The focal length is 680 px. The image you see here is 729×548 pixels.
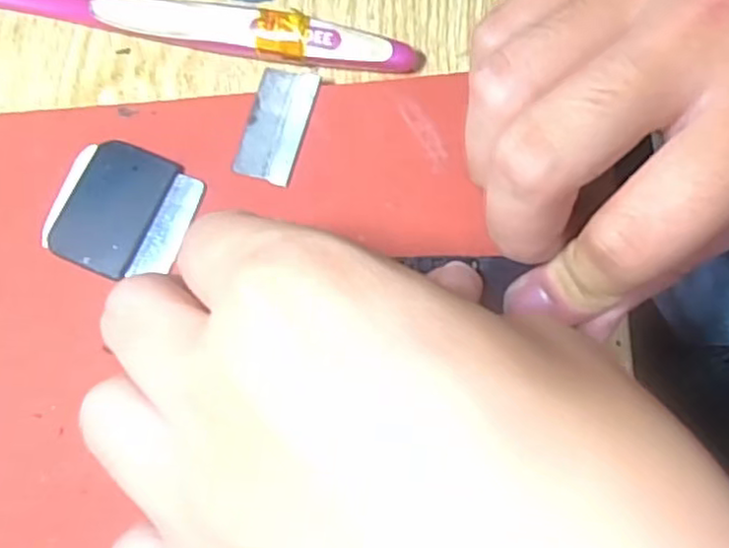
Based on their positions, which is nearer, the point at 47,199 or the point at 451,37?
the point at 47,199

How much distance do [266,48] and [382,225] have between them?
0.232 feet

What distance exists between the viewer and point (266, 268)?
115mm

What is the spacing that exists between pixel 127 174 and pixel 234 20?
6.2 cm

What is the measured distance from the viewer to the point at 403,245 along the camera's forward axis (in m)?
0.207

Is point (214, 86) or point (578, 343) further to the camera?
point (214, 86)

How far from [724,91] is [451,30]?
0.113 m

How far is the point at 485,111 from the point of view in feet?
0.529

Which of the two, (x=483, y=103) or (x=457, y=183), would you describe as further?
(x=457, y=183)

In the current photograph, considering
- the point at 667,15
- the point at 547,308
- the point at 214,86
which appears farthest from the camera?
the point at 214,86

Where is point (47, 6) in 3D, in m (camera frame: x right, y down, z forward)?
(-0.110, -0.093, 0.236)

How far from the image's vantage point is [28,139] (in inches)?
8.57

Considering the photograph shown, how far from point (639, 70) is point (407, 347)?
8.3 cm

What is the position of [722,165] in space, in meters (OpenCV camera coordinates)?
(0.075, -0.023, 0.142)

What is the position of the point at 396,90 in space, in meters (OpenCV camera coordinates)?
(0.010, -0.060, 0.223)

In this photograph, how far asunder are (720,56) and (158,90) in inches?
6.68

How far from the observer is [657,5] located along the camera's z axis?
148 mm

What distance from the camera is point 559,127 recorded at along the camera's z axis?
0.480 feet

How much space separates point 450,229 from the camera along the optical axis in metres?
0.209

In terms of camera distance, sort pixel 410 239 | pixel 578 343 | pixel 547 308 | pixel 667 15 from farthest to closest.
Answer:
pixel 410 239 > pixel 547 308 > pixel 667 15 > pixel 578 343

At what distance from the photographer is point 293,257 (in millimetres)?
115

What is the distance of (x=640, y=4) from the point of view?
0.152 metres
